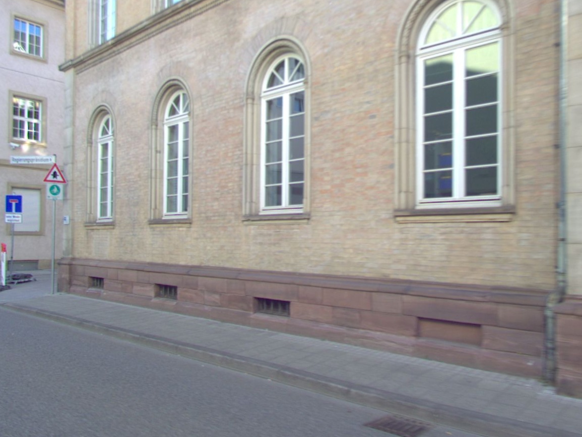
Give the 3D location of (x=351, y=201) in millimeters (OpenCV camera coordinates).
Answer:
(864, -237, 7074)

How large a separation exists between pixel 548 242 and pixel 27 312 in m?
10.2

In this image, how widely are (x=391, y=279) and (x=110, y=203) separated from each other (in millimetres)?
8348

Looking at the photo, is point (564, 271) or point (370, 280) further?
point (370, 280)

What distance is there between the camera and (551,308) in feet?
16.8

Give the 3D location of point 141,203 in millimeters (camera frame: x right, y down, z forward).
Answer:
(-3223, -314, 10971)

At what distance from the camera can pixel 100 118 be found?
42.1ft

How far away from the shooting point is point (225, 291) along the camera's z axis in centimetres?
881

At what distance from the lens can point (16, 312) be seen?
1072cm

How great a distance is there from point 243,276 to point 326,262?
5.74 feet

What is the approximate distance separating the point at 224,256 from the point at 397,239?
3.56 m

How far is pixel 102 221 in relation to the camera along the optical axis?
12104 millimetres

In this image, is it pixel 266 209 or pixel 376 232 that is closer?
pixel 376 232

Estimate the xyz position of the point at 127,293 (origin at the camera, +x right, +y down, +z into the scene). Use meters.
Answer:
(-3.58, 1.61, 11.09)

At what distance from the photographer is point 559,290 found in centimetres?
514

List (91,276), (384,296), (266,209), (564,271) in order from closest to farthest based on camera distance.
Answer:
(564,271)
(384,296)
(266,209)
(91,276)

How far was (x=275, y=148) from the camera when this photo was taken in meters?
9.10

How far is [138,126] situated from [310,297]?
6.07 meters

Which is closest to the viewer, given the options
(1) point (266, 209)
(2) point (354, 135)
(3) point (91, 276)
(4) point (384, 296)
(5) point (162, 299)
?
(4) point (384, 296)

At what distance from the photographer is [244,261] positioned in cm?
860

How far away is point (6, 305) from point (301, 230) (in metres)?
8.11

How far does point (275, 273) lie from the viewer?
8.00 m

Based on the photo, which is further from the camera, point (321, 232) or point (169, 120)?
point (169, 120)
